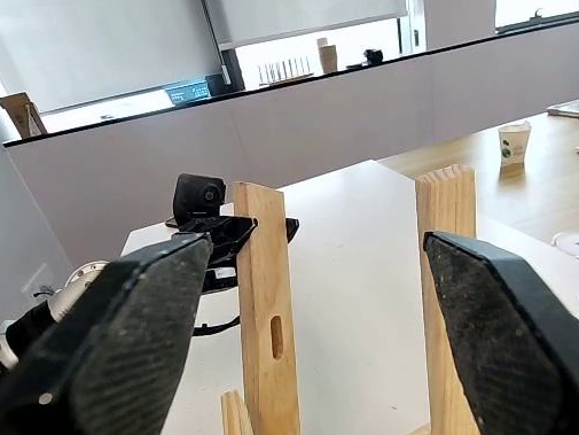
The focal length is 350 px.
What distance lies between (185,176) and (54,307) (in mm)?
184

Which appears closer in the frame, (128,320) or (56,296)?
(128,320)

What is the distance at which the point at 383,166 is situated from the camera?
1004 millimetres

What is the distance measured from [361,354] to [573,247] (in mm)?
370

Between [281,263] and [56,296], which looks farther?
[56,296]

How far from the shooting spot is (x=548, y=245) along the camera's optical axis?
1.631 feet

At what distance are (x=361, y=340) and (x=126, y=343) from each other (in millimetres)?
400

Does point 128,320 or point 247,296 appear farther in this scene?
point 247,296

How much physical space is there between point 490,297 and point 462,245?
1.8 cm

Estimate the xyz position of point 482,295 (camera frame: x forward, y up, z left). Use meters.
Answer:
(0.067, -0.016, -0.039)

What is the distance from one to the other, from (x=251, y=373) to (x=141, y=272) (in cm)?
19.0

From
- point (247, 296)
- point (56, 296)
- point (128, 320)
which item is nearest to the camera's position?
point (128, 320)

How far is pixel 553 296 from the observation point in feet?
0.192

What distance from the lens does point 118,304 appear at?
0.209 feet

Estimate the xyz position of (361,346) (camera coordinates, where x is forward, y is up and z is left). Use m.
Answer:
(0.415, -0.157, -0.089)

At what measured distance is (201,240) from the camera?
0.096 meters

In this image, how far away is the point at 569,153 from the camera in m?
0.805

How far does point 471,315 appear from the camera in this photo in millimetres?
71

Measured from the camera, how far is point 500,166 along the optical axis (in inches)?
32.52

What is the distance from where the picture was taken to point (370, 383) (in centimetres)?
36.3

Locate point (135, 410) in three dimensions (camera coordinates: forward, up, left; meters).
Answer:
(0.066, -0.036, 0.029)

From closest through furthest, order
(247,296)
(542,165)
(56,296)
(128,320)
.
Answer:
(128,320), (247,296), (56,296), (542,165)

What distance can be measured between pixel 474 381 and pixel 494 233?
1.885ft
